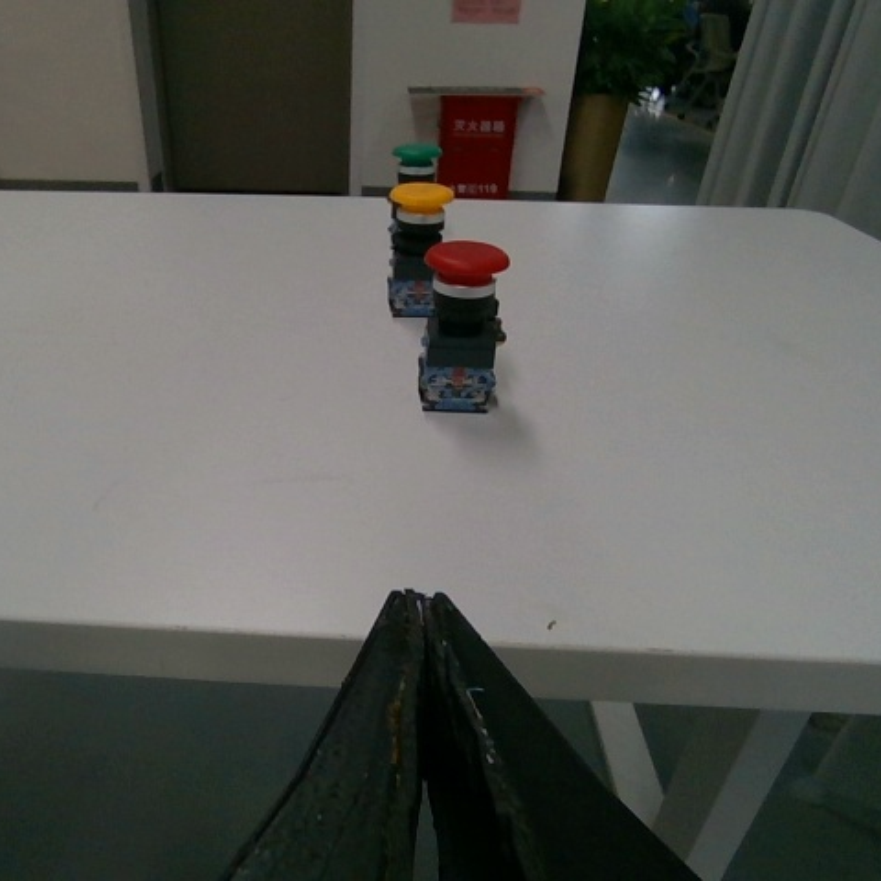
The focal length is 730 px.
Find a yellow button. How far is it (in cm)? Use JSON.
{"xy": [412, 197], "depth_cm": 43.6}
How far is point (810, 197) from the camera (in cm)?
134.0
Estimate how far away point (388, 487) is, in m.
0.31
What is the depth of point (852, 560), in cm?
27.9
